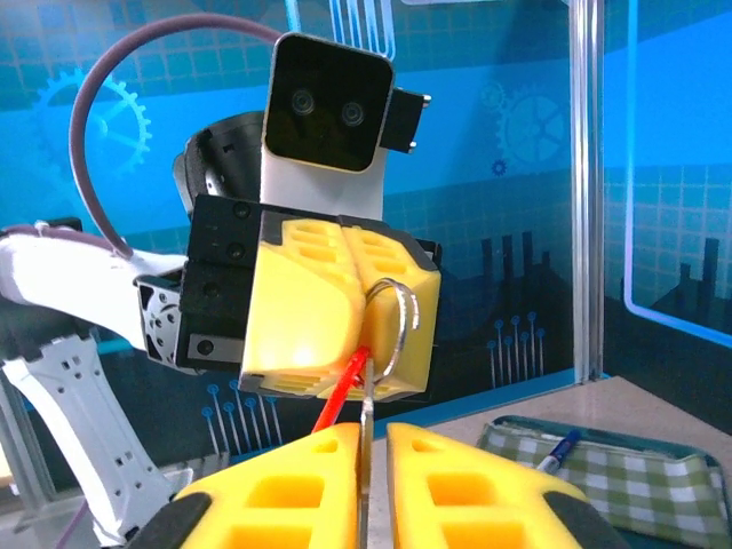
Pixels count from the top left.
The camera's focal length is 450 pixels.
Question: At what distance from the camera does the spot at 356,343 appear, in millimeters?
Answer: 96 mm

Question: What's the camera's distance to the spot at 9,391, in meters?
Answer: 0.662 m

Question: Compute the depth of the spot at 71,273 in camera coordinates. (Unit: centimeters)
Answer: 33.8 cm

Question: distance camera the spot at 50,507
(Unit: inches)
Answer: 27.4 in

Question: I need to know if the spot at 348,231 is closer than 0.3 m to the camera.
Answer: yes

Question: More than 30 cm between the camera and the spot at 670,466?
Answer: yes

